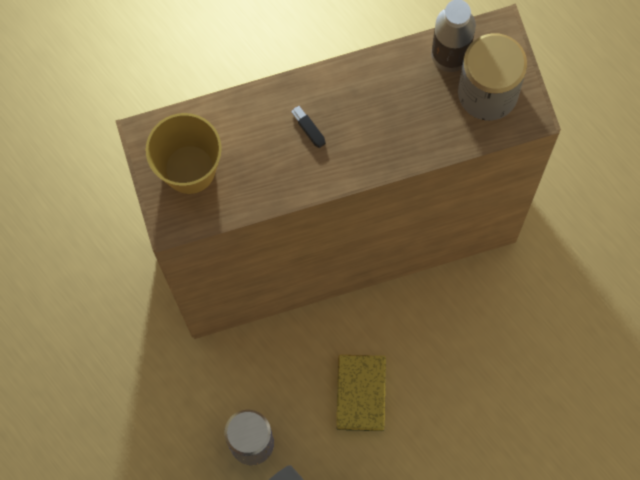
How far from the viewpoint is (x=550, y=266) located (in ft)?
8.476

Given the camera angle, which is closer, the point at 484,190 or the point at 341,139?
the point at 341,139

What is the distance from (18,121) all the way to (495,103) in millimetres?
939

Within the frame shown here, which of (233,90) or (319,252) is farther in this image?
(319,252)

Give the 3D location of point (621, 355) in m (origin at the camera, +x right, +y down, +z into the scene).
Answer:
(0.453, 0.174, 2.548)

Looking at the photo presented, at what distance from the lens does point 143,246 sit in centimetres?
260.0

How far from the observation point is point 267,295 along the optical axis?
95.72 inches

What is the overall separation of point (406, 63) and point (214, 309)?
0.520 metres

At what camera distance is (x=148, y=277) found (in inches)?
101.88

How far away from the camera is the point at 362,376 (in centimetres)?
251.6

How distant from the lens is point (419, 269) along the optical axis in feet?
8.435

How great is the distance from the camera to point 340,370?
2.519 metres

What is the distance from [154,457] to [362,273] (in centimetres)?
41.5

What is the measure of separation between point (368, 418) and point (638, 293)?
17.95 inches

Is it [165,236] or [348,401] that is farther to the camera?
[348,401]

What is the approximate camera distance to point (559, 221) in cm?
260.1

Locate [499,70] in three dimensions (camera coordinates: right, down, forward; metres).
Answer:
(0.209, -0.197, 1.972)
